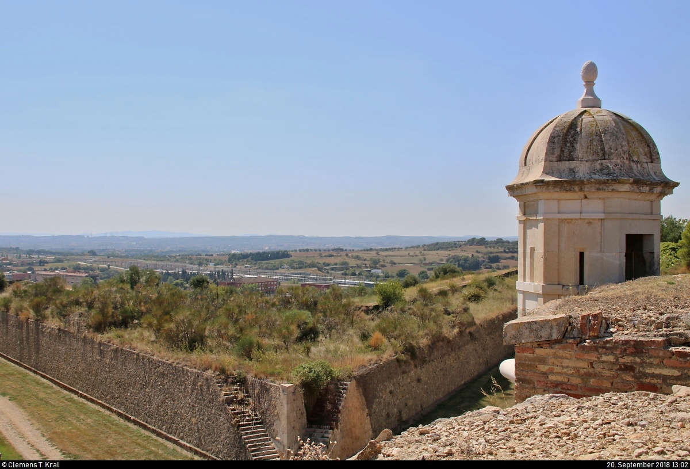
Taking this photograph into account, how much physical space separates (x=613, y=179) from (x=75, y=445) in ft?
48.9

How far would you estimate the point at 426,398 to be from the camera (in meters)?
16.0

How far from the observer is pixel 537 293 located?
27.4 ft

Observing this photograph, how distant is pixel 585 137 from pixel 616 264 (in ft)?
6.89

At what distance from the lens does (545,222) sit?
8.14 metres

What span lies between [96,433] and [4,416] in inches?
151

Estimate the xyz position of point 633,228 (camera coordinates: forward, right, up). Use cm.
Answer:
(800, 455, 9)

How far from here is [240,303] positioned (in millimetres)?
22438

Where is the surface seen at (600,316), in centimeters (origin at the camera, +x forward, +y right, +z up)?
(501, 252, -81)

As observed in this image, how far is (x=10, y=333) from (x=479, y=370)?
22.3 meters

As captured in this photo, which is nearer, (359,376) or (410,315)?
(359,376)

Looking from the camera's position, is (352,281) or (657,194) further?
(352,281)

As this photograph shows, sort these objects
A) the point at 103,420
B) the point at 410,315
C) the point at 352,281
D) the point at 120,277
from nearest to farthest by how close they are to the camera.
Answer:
the point at 103,420 → the point at 410,315 → the point at 120,277 → the point at 352,281

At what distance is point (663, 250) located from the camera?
1930 centimetres

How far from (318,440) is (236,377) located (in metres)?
2.84

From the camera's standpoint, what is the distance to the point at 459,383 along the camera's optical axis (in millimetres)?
18375

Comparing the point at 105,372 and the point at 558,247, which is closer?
the point at 558,247

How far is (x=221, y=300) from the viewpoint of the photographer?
23641 mm

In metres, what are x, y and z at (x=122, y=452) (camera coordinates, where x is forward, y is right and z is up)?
(13.65, -5.98, -5.87)

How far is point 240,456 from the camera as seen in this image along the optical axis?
11.8m

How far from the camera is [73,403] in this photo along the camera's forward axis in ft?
60.0

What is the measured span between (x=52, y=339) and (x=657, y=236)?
2207cm

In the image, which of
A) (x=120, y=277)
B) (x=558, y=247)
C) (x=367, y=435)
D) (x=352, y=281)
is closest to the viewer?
(x=558, y=247)
